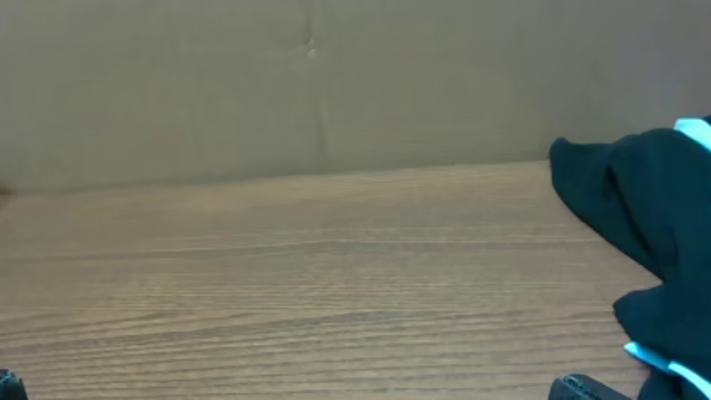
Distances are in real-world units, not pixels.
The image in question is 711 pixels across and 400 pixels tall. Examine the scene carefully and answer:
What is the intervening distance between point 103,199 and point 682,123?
62.1cm

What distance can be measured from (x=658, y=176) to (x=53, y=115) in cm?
63.6

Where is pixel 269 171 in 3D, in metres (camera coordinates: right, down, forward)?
(-0.106, -0.034, 0.663)

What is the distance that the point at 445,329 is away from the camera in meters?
0.389

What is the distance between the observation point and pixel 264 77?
609 mm

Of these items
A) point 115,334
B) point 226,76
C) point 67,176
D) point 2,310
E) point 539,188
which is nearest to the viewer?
point 115,334

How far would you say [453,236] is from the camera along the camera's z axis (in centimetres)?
49.8

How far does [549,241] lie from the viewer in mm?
476

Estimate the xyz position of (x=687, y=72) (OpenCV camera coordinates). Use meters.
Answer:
(0.330, -0.128, 0.599)

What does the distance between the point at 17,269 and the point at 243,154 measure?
10.79 inches

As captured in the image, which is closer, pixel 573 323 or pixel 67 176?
pixel 573 323

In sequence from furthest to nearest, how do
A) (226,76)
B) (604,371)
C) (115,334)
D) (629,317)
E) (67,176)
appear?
(67,176) → (226,76) → (115,334) → (629,317) → (604,371)

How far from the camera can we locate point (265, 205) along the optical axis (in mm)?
586

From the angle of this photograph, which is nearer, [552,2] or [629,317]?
[629,317]

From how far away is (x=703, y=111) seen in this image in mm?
617

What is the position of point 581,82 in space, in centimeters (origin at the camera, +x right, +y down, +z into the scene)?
(23.1, -12.1, 60.5)

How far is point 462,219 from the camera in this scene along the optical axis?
1.710ft

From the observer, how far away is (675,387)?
312 mm

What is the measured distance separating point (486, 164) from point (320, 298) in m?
0.280

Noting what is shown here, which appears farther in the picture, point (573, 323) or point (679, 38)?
point (679, 38)

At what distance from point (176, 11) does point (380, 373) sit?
0.436 metres

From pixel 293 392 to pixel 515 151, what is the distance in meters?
0.404

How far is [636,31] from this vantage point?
22.87 inches
